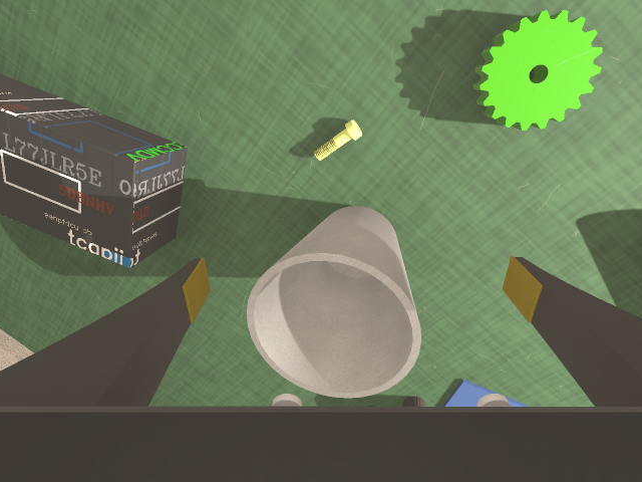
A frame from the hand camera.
From the lens, the spot at [641, 157] is about 0.154 m away.
The bolt @ [339, 140] is farther from the camera than the gear @ [552, 75] by 0.038 m.
The range from the camera to the spot at [228, 332] is 0.257 m.
Measured from the camera, the spot at [510, 35] is 0.133 m away.
